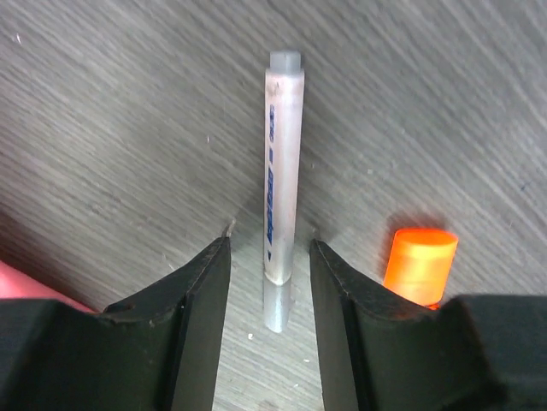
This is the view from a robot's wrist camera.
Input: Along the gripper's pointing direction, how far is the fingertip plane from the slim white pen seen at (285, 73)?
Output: 24 millimetres ahead.
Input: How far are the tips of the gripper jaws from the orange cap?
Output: I'd put it at 64 millimetres.
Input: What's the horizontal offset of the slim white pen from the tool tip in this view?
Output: Probably 6 millimetres to the right.
